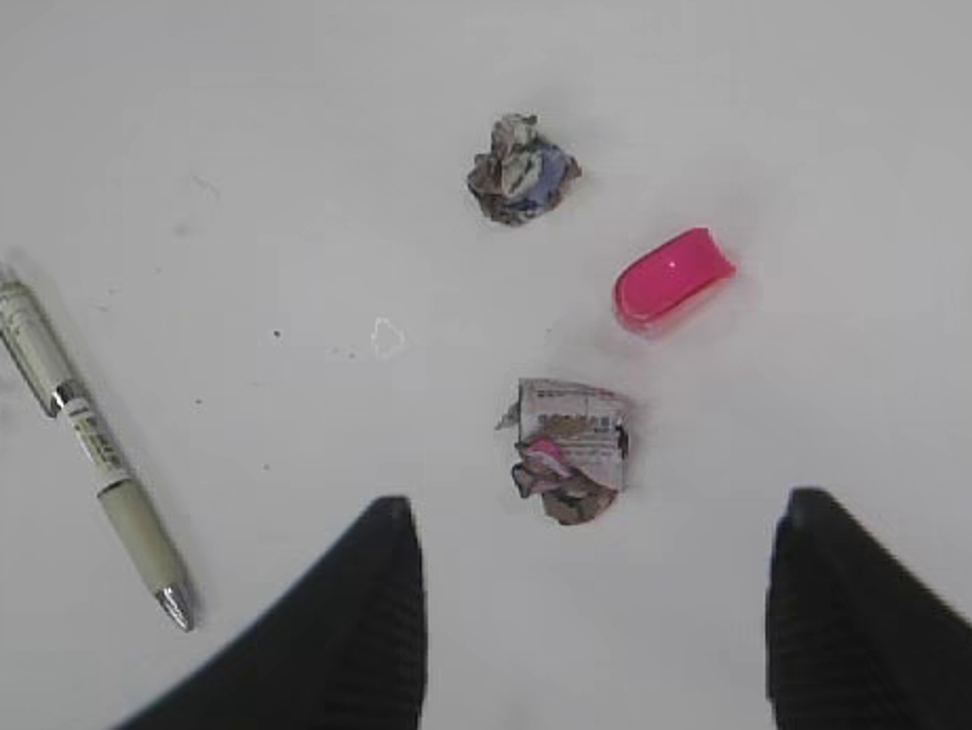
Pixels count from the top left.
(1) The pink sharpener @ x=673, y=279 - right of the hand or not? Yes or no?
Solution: yes
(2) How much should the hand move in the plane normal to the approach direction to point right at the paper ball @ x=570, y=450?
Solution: left: 0.003 m, down: 0.097 m
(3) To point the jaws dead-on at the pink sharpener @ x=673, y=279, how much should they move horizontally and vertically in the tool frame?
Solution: right: 0.029 m, down: 0.048 m
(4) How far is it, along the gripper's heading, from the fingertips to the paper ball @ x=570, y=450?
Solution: about 0.169 m
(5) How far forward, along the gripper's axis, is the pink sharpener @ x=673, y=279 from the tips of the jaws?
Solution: about 0.188 m
